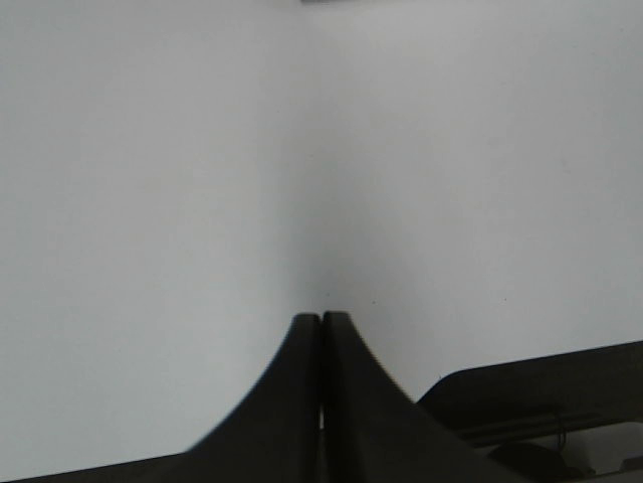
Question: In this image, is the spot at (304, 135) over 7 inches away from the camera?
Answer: yes

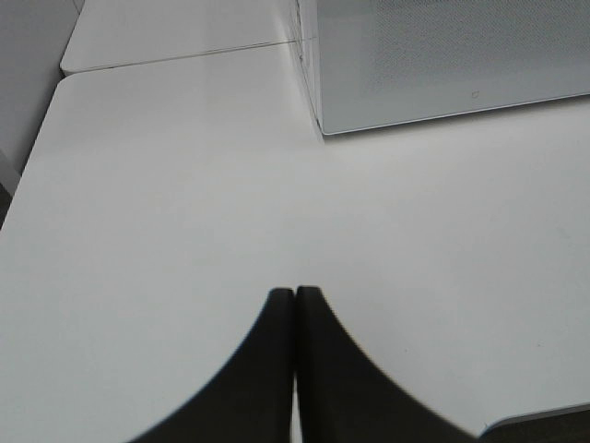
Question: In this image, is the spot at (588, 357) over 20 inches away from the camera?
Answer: no

